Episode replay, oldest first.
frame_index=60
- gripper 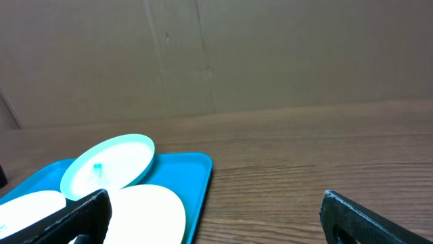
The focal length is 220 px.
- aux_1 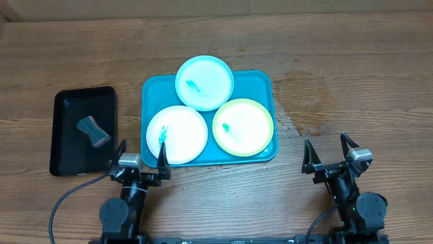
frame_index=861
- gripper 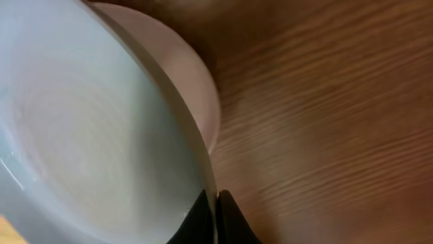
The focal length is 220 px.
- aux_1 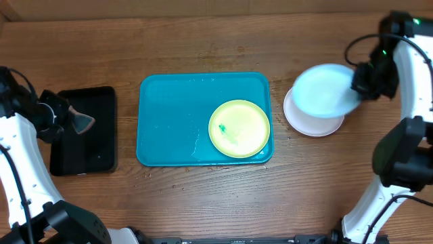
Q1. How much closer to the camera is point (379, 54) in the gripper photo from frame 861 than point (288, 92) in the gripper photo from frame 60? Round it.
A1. 40 cm

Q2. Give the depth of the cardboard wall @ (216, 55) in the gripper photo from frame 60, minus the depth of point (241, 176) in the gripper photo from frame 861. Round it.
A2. 34 cm

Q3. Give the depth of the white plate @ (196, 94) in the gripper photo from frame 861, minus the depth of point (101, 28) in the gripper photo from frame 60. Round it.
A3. -42 cm

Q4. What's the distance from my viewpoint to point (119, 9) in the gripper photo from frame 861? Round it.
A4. roughly 17 cm

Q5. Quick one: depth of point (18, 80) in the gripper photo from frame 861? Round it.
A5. roughly 12 cm

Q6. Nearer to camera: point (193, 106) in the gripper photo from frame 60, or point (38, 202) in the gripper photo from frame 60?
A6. point (38, 202) in the gripper photo from frame 60

